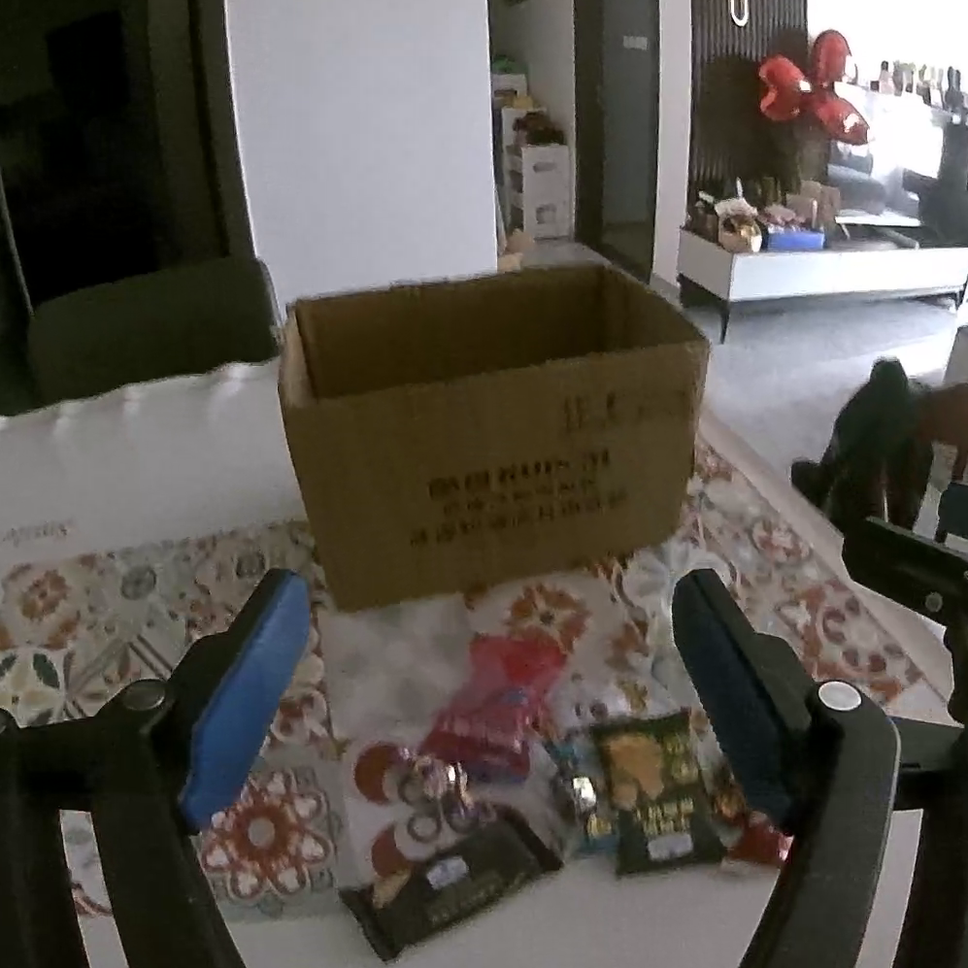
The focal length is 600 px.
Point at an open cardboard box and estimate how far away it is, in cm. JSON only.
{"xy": [498, 442], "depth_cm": 30.6}
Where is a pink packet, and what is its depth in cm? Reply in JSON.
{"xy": [498, 694], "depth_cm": 27.9}
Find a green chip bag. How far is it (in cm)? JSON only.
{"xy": [658, 791], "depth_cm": 23.5}
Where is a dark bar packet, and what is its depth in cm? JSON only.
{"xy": [454, 879], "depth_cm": 20.4}
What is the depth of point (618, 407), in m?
0.31
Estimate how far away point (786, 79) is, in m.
2.00
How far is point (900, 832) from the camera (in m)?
0.19
